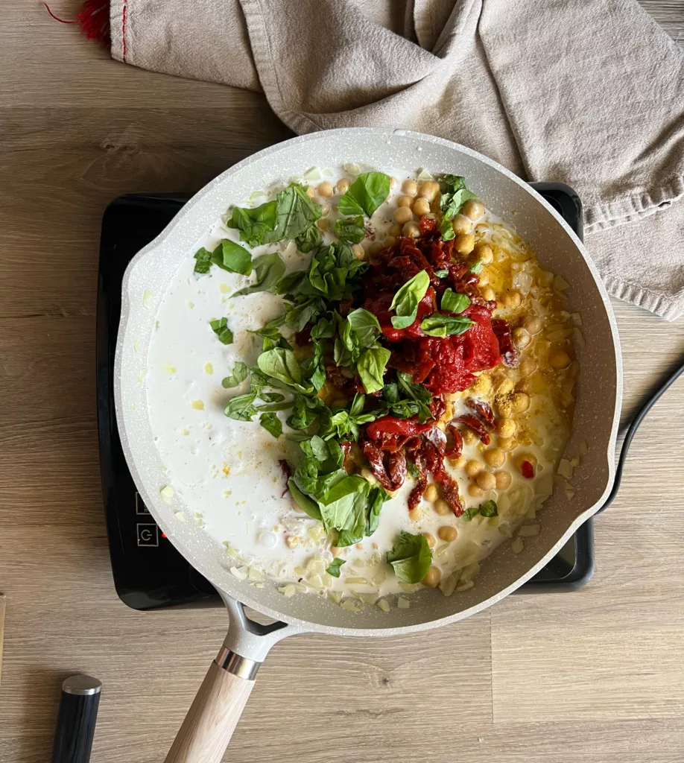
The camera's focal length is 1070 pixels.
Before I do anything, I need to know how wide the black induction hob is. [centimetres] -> 33.5cm
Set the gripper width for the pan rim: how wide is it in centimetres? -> Around 30.0cm, I'd say.
